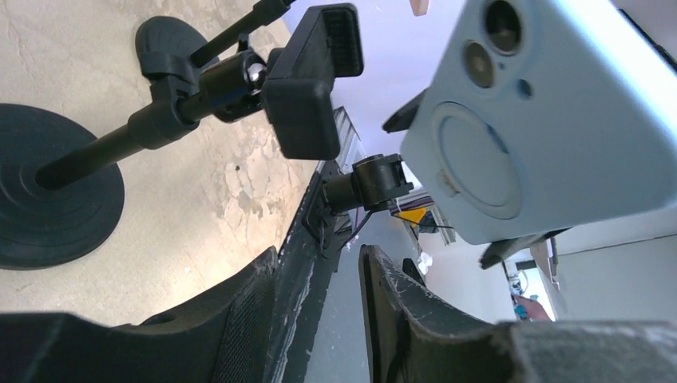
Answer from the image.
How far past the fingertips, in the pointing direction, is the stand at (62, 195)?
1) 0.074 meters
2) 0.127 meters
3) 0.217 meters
1
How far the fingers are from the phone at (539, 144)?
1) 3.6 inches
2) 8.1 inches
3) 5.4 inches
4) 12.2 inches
1
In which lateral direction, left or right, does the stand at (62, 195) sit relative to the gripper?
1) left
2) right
1
